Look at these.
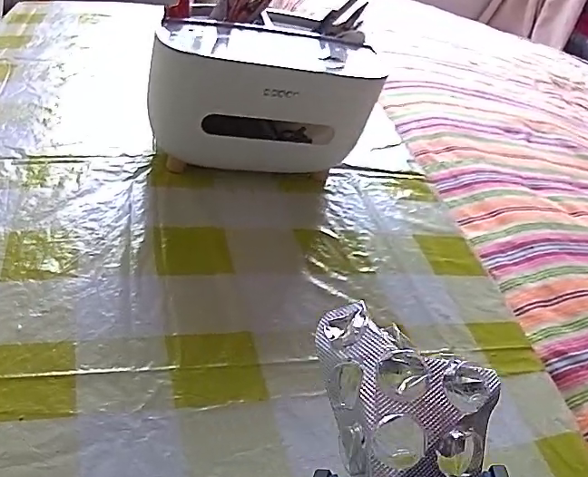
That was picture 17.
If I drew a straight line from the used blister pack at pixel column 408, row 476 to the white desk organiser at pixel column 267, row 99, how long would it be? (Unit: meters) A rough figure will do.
0.38 meters
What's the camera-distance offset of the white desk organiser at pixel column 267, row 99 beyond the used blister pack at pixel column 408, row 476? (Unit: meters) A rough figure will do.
Depth difference is 0.34 meters.
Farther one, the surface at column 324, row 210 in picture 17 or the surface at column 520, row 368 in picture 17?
The surface at column 324, row 210 in picture 17 lies farther out.
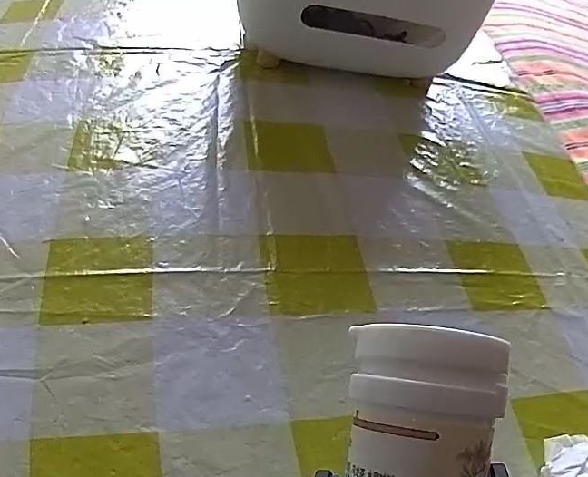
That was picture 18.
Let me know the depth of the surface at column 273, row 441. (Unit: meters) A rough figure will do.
Looks like 0.22 meters.
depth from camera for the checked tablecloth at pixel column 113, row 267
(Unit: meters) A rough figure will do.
The depth is 0.28 meters.
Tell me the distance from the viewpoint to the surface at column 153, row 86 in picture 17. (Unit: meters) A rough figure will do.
I'd say 0.45 meters.
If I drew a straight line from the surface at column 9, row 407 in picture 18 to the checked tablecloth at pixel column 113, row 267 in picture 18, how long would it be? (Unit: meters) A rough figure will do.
approx 0.09 meters
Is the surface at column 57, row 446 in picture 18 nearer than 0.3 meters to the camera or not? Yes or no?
Yes
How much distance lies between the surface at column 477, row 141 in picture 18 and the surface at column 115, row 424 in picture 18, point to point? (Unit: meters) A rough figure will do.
I get 0.34 meters.
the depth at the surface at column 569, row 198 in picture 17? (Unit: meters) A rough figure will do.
The camera is 0.66 meters from the surface at column 569, row 198 in picture 17.
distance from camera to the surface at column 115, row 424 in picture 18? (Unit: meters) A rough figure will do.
0.22 meters or so.
